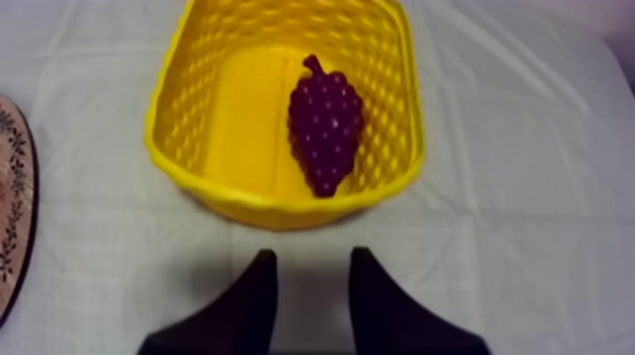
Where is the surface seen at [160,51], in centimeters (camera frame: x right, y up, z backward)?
(-17.6, 13.3, -34.0)

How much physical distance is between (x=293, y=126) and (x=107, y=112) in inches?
7.29

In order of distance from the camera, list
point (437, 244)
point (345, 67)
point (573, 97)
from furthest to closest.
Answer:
point (573, 97) → point (345, 67) → point (437, 244)

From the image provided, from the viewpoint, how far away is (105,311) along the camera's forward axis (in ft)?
0.80

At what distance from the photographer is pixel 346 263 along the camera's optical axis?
30.0 cm

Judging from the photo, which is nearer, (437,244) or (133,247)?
(133,247)

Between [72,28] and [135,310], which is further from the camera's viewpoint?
[72,28]

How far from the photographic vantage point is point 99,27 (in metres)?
0.34

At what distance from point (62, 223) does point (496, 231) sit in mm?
410

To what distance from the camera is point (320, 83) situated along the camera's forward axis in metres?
0.31

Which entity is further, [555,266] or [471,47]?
[471,47]

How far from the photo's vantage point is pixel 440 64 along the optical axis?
0.41 metres

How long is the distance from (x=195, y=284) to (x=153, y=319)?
46mm

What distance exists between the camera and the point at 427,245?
321mm

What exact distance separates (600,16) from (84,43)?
0.84 meters

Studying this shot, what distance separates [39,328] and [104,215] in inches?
4.74

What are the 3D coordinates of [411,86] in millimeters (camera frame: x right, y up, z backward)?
(62, 69, -265)

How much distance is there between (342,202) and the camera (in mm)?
203

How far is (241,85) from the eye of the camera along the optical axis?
1.113 ft

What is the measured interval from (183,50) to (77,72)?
178 millimetres

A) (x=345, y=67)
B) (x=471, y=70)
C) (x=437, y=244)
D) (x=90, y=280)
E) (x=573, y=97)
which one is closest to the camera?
(x=90, y=280)

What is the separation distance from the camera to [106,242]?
0.865 feet

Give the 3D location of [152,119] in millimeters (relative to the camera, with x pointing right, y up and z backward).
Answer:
(-105, 35, -199)
